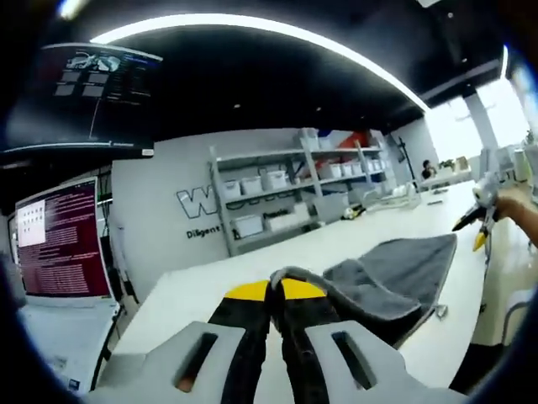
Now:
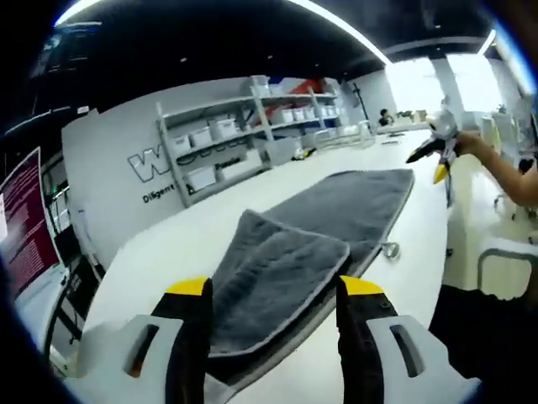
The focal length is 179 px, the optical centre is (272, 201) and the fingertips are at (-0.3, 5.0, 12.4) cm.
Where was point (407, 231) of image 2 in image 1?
[452, 293]
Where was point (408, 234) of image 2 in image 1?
[454, 296]
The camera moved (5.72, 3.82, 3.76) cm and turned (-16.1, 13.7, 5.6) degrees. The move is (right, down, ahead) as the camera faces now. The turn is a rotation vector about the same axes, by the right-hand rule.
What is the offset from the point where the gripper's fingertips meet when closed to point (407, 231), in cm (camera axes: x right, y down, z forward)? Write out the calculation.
Match in image 1: (452, 293)
Lens distortion: too large to triangulate
Depth ≈ 21.7 cm
Right of the camera ≈ 20.9 cm
Down from the camera ≈ 4.6 cm
Offset = (right, down, depth) − fingertips = (20.9, 4.6, 21.7) − (-0.3, 5.0, 12.4) = (21.2, -0.4, 9.3) cm
Would the fingertips close on that exact spot? no
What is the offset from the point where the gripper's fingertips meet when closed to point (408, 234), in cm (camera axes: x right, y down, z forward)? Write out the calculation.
Match in image 1: (454, 296)
Lens distortion: too large to triangulate
Depth ≈ 20.9 cm
Right of the camera ≈ 20.6 cm
Down from the camera ≈ 4.9 cm
Offset = (right, down, depth) − fingertips = (20.6, 4.9, 20.9) − (-0.3, 5.0, 12.4) = (20.9, -0.1, 8.5) cm
Would the fingertips close on that exact spot? no
